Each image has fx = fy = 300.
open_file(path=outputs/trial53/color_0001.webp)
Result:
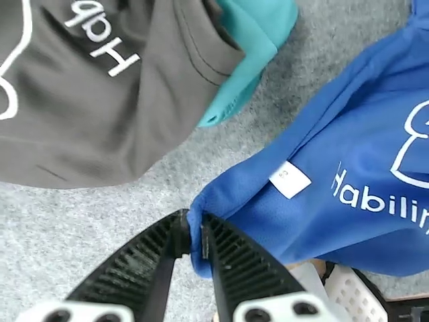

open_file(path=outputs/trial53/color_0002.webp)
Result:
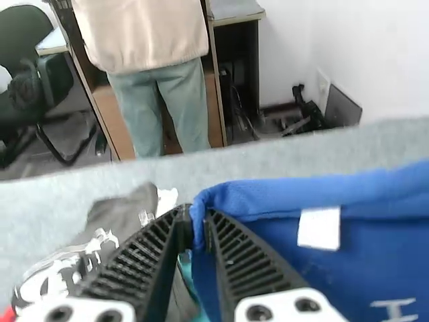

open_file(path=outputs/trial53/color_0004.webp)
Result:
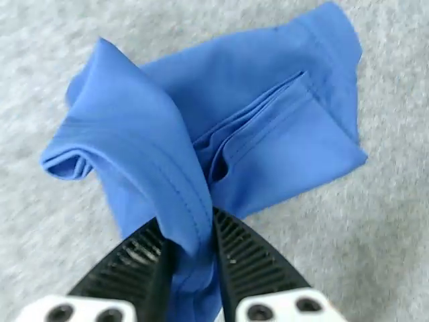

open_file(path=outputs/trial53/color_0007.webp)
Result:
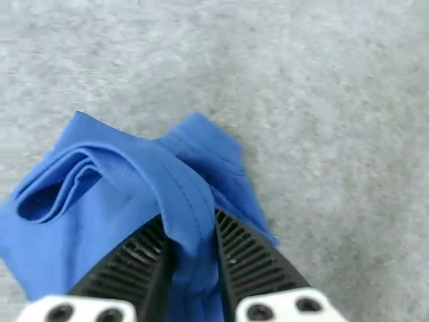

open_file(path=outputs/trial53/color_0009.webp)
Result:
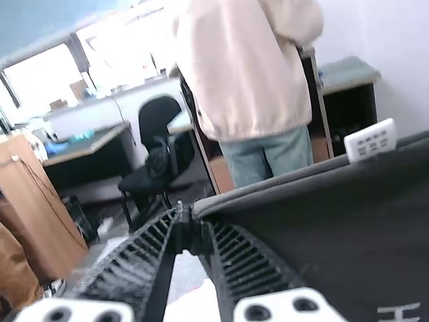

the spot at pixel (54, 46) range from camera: 244.7 cm
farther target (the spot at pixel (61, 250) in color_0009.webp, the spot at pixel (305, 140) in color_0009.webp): The spot at pixel (61, 250) in color_0009.webp
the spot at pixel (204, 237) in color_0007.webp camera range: 11.5 cm
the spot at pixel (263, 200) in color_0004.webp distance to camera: 21.8 cm
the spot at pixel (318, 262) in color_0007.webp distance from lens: 24.3 cm
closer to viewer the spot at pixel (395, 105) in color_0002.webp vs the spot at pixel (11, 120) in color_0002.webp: The spot at pixel (395, 105) in color_0002.webp
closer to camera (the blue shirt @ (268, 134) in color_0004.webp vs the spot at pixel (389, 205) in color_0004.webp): The blue shirt @ (268, 134) in color_0004.webp
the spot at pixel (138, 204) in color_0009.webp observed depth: 239.5 cm
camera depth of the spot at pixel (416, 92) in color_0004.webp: 24.9 cm
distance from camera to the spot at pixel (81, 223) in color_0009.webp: 236.5 cm
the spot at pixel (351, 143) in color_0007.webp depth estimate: 26.9 cm
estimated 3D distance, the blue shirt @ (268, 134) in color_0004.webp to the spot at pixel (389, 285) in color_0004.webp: 16.9 cm
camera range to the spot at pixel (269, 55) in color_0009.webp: 100.6 cm
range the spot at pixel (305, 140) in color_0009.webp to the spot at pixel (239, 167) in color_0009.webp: 27.9 cm
